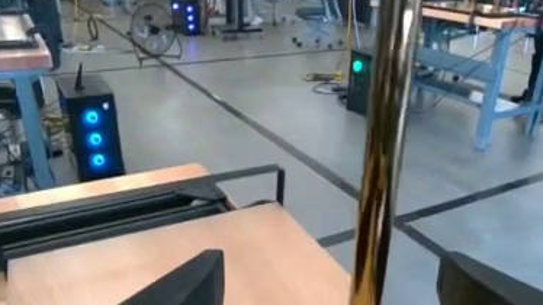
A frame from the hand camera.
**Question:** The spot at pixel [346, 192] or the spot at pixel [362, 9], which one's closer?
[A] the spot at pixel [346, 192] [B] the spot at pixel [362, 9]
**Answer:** A

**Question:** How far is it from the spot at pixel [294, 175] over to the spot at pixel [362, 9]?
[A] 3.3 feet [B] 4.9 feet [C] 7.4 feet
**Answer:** C

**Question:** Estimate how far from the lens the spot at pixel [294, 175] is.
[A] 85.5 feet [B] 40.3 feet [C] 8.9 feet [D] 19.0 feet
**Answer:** C

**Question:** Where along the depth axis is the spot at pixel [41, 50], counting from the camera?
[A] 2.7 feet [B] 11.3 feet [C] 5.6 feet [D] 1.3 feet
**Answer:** C

